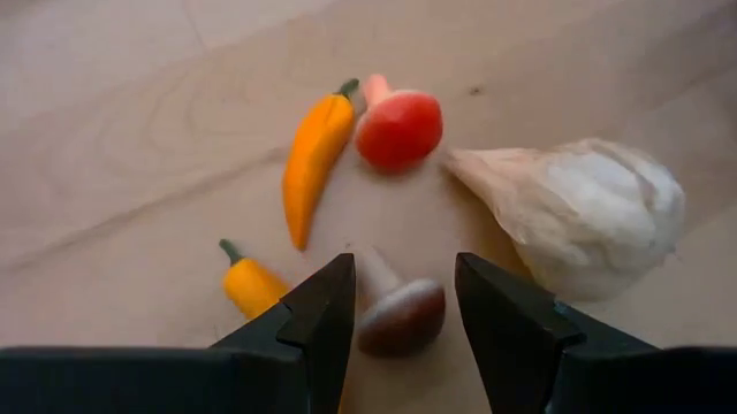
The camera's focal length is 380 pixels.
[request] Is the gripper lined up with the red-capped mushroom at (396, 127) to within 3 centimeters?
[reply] No
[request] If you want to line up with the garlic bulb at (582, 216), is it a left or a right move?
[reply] Right
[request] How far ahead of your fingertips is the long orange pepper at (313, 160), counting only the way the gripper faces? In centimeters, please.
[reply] Approx. 2.1 centimeters
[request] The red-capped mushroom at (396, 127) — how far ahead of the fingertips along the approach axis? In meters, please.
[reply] Approx. 0.018 meters
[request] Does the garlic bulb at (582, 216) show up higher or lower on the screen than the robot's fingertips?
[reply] Higher
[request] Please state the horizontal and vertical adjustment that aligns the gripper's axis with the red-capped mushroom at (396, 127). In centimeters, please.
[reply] Left: 0.3 centimeters and up: 4.1 centimeters
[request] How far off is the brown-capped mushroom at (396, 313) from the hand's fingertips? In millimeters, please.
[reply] Approx. 11 millimeters
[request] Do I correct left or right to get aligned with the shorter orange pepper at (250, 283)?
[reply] Left
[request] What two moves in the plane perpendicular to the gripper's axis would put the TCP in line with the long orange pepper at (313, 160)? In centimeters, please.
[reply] Left: 2.9 centimeters and up: 3.0 centimeters
